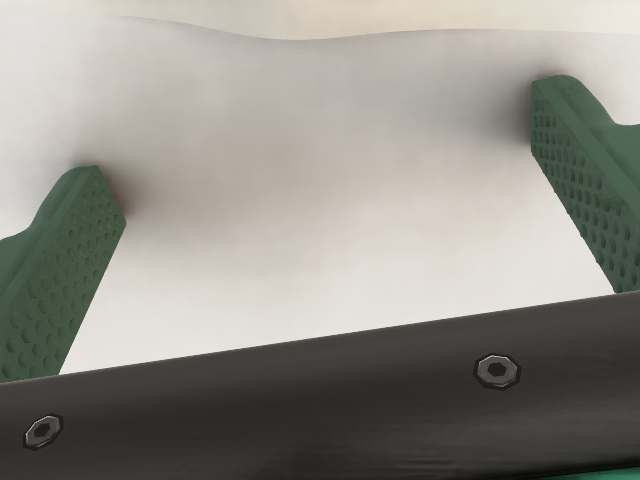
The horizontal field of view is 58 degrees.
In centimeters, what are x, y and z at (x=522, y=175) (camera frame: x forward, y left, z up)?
(15.7, -5.5, 1.7)

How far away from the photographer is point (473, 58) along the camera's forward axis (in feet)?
0.45

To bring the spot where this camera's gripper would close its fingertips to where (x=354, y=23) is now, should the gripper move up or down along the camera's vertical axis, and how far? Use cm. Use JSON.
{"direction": "up", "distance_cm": 2.4}

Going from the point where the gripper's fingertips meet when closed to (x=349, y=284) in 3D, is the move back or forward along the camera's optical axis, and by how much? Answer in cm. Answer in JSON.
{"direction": "forward", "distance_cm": 2.9}

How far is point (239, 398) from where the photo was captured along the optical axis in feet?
0.21

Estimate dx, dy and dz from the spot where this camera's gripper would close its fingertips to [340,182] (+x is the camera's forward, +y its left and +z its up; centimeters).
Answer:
(0.7, -0.8, -0.6)

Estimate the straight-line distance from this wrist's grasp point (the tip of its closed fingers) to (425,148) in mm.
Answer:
30

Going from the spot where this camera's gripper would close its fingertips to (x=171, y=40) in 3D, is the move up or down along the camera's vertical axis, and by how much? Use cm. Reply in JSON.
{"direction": "up", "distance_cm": 2.5}

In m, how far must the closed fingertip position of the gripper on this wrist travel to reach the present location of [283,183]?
0.01

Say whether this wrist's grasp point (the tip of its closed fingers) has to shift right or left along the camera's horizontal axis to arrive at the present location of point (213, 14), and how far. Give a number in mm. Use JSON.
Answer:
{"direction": "left", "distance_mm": 21}

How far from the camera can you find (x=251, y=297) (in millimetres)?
184

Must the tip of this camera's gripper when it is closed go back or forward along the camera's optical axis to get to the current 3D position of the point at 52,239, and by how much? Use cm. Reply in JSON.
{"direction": "back", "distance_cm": 2.5}

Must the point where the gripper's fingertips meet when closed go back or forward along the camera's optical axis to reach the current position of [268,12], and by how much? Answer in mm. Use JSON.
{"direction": "back", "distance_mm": 33}

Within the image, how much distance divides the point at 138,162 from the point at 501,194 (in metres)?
0.10

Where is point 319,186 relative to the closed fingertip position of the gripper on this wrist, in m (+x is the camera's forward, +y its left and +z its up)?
(0.008, -0.002, -0.007)

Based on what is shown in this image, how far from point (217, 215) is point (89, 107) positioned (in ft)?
0.14

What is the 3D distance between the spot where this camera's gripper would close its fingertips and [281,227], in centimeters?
2.6

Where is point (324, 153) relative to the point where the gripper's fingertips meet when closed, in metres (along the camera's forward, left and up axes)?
(0.001, -0.003, 0.001)

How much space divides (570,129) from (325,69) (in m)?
0.06

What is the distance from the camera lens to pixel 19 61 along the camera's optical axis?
0.14 metres
